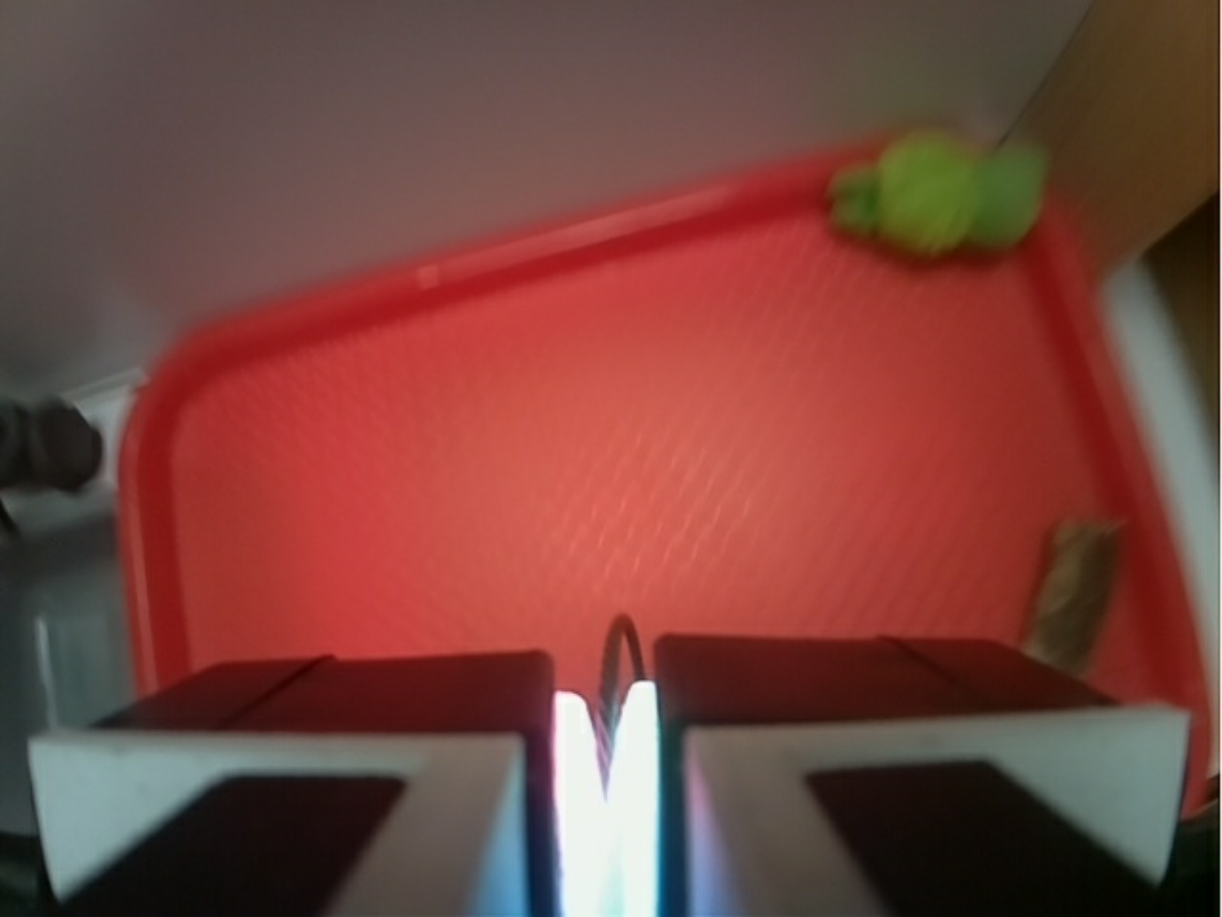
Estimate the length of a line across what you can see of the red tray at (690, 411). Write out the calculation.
True span ≈ 40.5 cm
Edges: (145, 390), (1148, 473)
Apparent span = √((1148 - 145)² + (473 - 390)²) = 1006 px
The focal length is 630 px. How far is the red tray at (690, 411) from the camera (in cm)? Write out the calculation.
Depth = focal length × true span / apparent span = 630 × 40.5 / 1006 = 25.4 cm
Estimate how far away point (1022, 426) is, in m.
0.232
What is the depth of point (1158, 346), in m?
0.227
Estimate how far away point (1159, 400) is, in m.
0.229
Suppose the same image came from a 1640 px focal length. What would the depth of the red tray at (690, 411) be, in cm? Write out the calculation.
Depth = focal length × true span / apparent span = 1640 × 40.5 / 1006 = 66.0 cm
